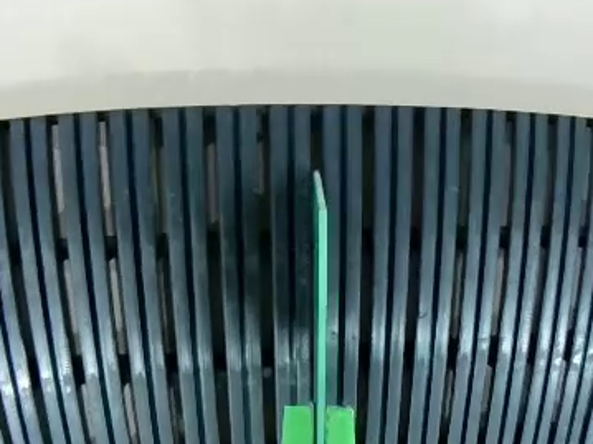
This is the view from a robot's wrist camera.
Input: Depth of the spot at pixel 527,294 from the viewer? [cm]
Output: roughly 19.4 cm
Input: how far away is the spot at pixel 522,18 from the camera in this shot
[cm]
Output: roughly 19.7 cm
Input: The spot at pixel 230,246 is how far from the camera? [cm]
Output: roughly 18.0 cm
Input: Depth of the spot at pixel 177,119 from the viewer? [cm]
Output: roughly 17.1 cm
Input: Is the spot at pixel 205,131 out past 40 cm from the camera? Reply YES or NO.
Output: NO
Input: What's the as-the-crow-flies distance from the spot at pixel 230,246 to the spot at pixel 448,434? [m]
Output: roughly 0.107 m
